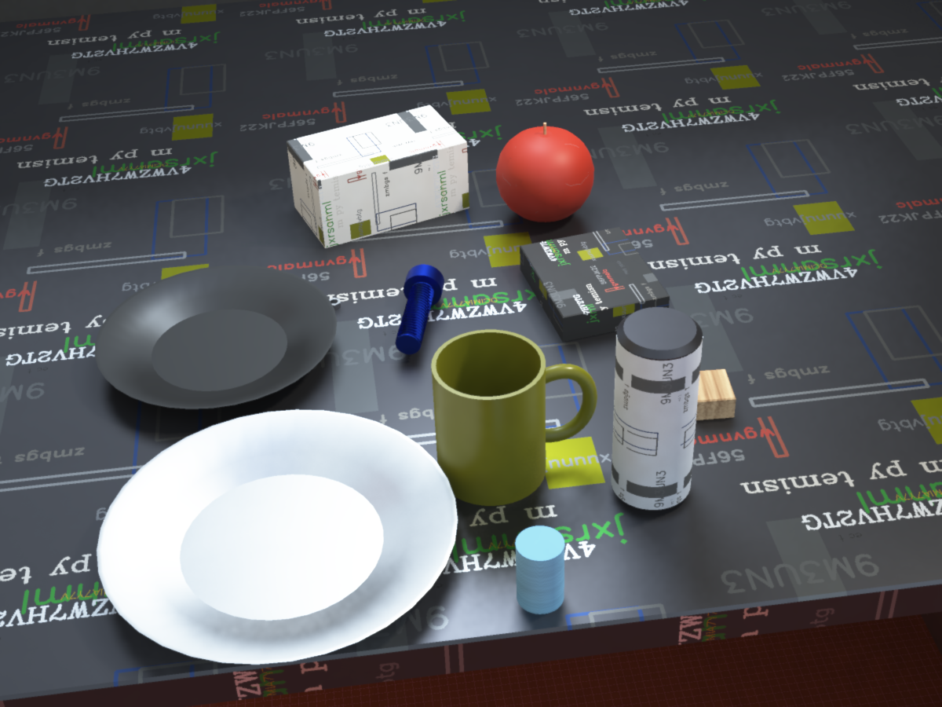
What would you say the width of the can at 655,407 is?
5.2 cm

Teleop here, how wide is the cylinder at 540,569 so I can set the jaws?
2.9 cm

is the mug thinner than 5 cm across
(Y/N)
N

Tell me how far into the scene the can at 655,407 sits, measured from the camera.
87.7 cm

